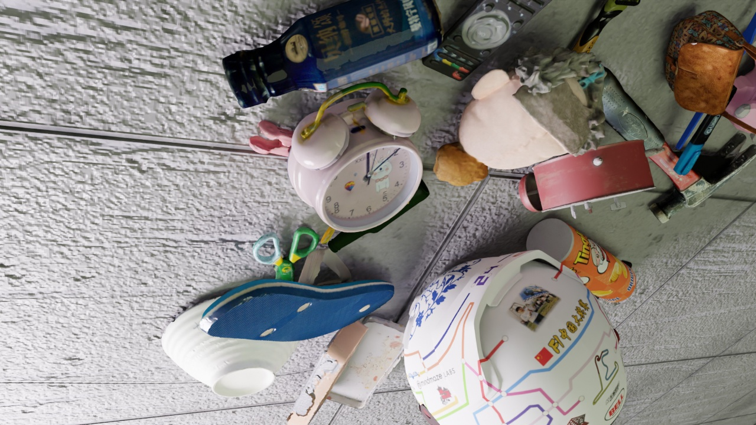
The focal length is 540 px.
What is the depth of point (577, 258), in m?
0.713
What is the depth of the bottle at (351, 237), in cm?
57.1
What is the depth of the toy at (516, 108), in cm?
49.5
